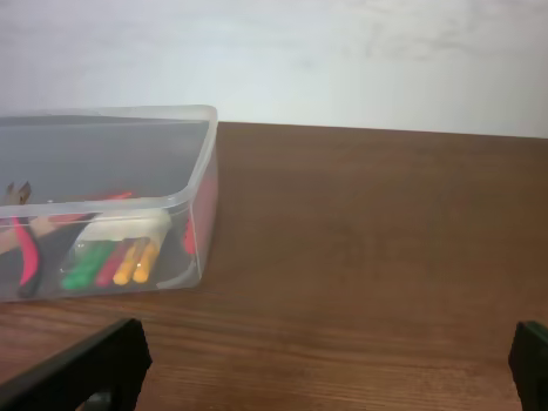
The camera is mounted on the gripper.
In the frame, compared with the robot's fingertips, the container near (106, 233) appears higher.
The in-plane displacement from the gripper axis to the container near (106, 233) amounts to 15.5 centimetres left and 6.2 centimetres down.
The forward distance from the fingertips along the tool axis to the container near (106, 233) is 15.9 centimetres.
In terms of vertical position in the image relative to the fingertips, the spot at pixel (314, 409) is further down.
